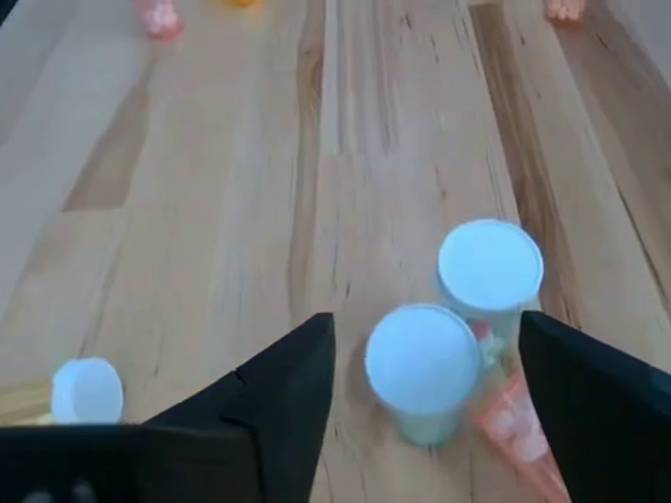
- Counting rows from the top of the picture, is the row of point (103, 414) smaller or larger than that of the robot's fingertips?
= Larger.
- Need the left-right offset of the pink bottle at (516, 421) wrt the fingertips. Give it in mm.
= right by 31
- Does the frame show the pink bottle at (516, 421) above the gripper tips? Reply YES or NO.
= NO.
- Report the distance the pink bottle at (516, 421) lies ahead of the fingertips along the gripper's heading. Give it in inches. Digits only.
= 1
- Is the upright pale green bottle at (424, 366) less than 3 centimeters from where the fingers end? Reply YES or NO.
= YES.
